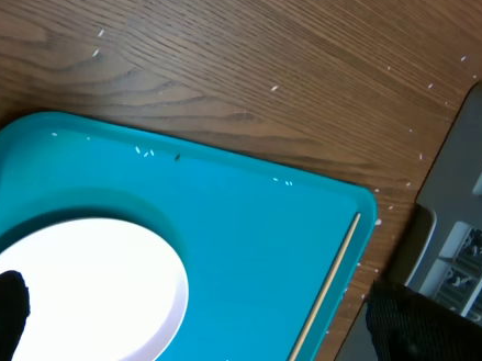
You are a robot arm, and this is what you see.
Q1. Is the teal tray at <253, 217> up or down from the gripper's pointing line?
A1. down

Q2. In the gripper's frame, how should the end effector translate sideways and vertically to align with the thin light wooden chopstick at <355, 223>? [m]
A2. 0.186 right, then 0.178 down

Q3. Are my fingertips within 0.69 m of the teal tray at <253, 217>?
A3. Yep.

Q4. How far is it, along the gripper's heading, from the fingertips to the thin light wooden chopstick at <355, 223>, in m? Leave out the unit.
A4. 0.280

